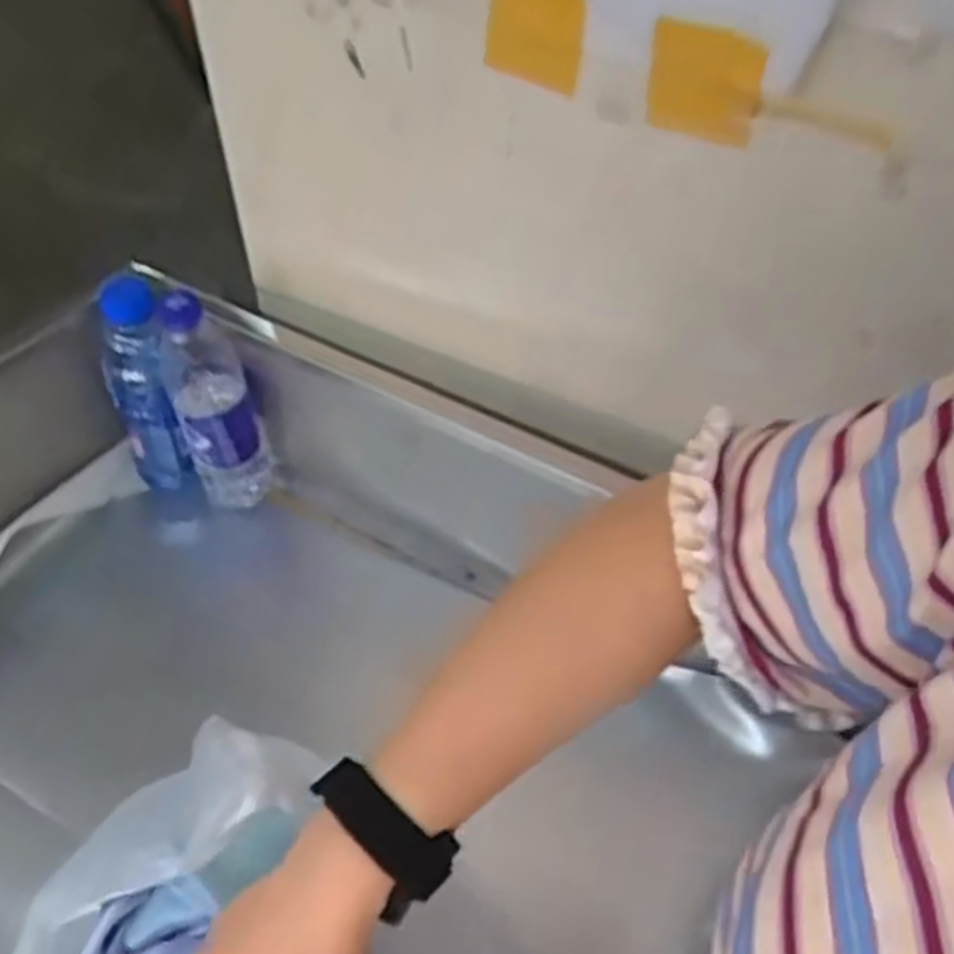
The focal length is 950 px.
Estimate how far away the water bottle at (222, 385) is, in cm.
81.8
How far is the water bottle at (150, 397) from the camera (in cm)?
82.6
